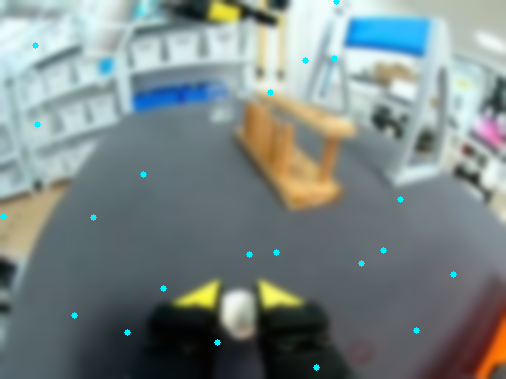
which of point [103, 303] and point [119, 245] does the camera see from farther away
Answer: Point [119, 245].
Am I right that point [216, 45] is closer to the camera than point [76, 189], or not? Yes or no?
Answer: No.
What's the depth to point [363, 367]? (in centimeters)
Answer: About 8.8 cm.
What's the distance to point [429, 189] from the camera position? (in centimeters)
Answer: About 26.6 cm.
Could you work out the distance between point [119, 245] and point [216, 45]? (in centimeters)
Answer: About 192.1 cm.
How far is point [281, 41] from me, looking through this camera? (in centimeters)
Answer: About 181.1 cm.
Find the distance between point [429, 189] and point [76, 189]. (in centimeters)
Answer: About 53.8 cm.
